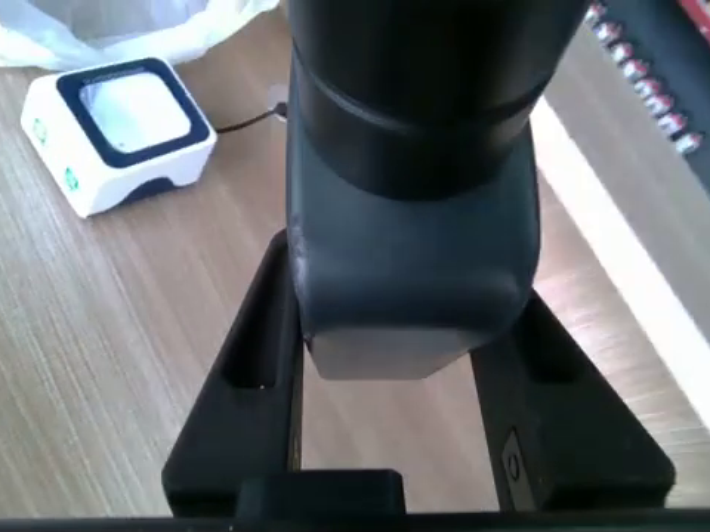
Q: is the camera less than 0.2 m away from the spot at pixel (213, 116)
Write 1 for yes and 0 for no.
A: 0
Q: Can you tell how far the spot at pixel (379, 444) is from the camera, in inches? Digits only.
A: 15.8
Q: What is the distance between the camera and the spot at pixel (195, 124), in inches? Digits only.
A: 15.3
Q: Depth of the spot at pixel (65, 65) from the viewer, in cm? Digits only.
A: 36.3
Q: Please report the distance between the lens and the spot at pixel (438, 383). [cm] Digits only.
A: 46.1
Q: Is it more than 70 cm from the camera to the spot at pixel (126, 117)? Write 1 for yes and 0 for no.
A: 0
